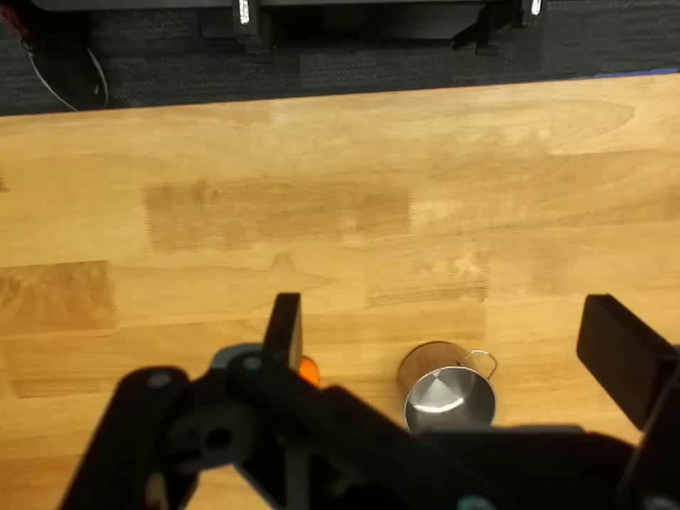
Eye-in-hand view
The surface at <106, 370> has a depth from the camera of 0.58m.
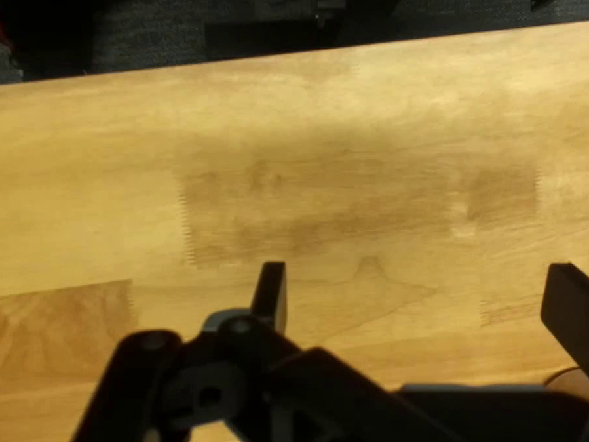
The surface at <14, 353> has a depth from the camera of 0.38m.
